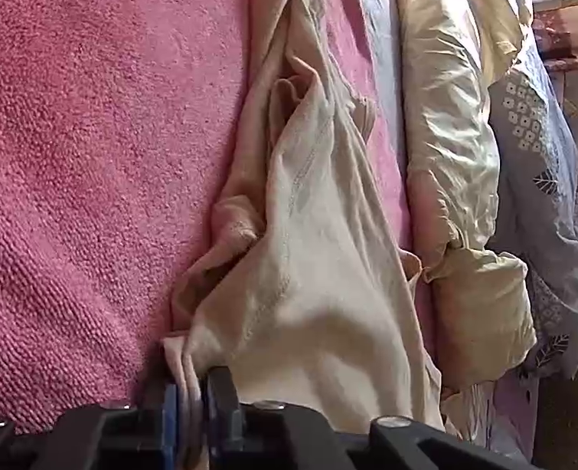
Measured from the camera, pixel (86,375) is 11.4 centimeters away.
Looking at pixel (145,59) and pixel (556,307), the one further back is pixel (556,307).
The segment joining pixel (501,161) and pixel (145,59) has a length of 99.5 centimeters.
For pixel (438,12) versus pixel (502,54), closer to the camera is pixel (438,12).
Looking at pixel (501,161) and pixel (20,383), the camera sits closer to pixel (20,383).
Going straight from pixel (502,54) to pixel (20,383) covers 92.2 centimeters.
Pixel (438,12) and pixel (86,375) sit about 60.4 centimeters from each other.
